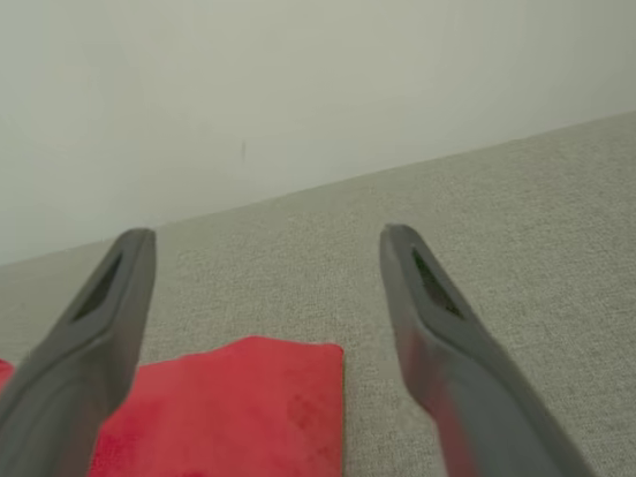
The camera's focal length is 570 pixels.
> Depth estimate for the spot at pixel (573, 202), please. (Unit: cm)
34.0 cm
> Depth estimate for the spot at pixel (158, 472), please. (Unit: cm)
20.0 cm
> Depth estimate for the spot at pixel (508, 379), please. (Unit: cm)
7.7 cm
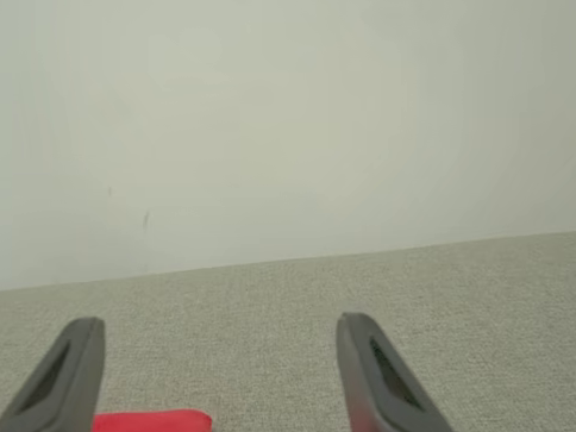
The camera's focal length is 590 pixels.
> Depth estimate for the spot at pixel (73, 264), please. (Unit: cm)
63.9 cm
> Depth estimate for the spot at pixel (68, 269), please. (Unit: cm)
64.0 cm
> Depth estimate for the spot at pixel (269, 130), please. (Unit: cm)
60.4 cm
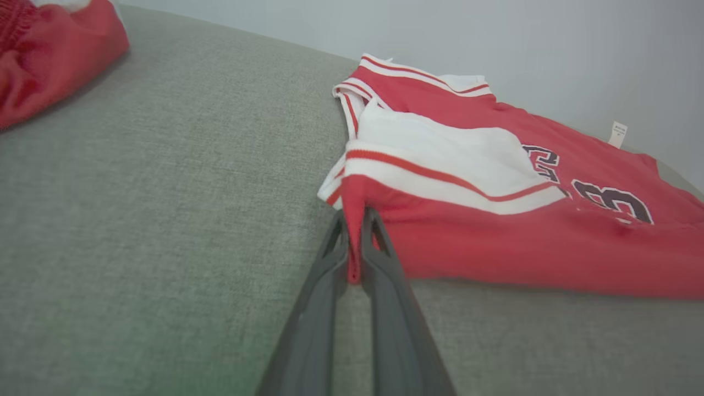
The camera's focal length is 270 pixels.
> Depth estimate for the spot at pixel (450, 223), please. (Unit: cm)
13.2 cm
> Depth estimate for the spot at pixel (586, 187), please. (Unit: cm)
21.3 cm
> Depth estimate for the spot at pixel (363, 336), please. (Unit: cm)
11.1 cm
